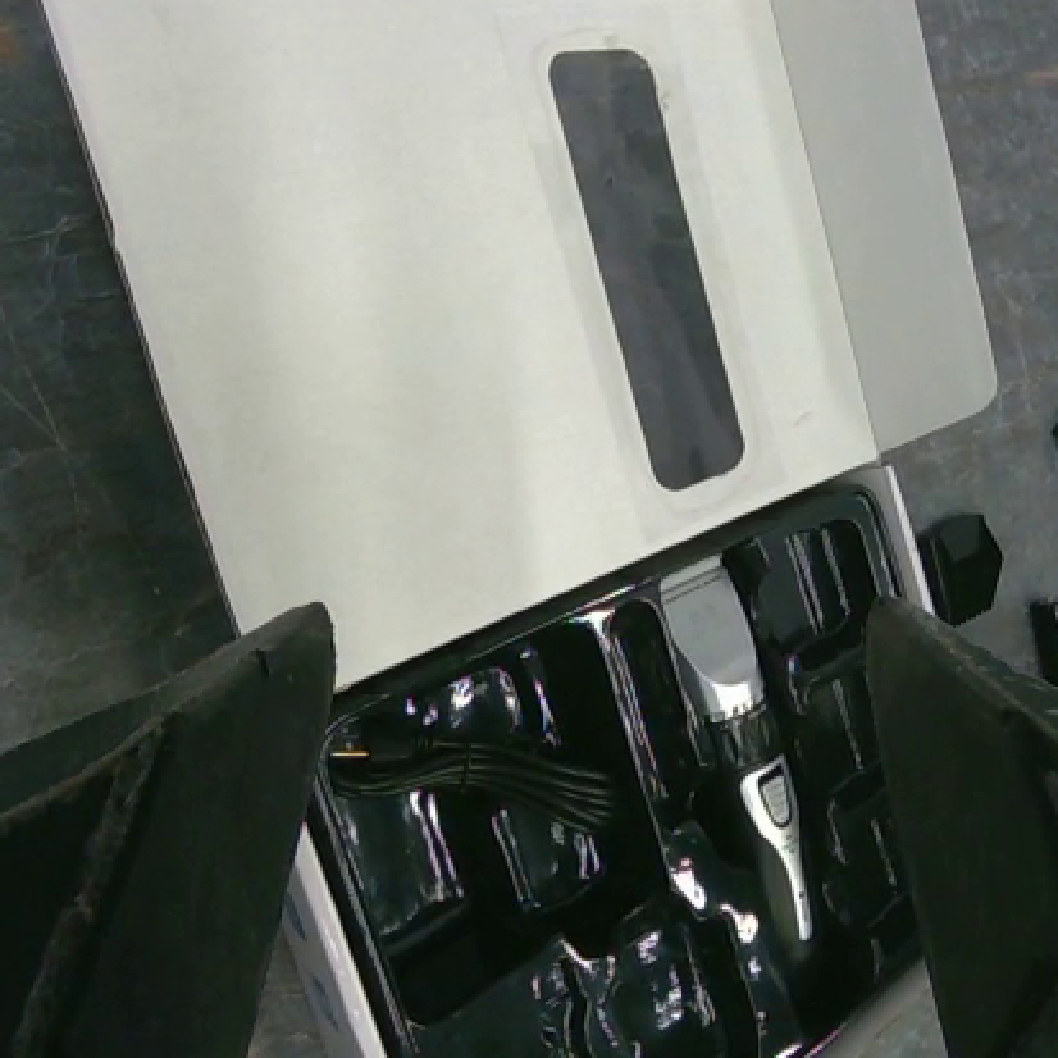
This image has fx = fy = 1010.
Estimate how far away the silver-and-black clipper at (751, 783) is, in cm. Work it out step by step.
True size ≈ 15.1 cm
Edge pixels: (690, 568), (798, 947)
Size in pixels = √((798 - 690)² + (947 - 568)²) = 394 px
Depth = focal length · true size / size in pixels = 1010 · 15.1 / 394 = 38.7 cm
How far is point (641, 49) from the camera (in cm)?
35.0
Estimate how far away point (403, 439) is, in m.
0.291
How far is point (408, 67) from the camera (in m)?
0.298
